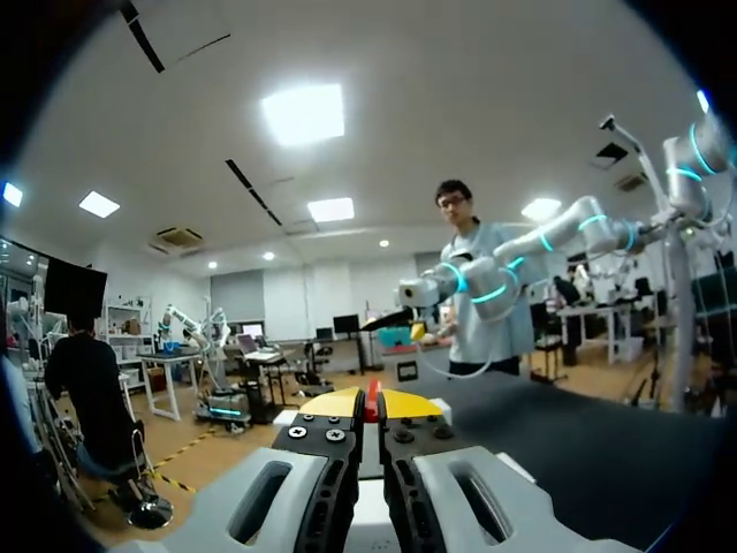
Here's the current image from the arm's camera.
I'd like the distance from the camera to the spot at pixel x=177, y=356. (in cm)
207.9
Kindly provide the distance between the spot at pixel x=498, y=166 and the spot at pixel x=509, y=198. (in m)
1.068
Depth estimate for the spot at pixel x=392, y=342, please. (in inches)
83.4
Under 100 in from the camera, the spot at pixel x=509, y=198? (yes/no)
No.
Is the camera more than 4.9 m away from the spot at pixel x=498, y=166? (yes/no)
No.
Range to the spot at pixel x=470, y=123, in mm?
1773
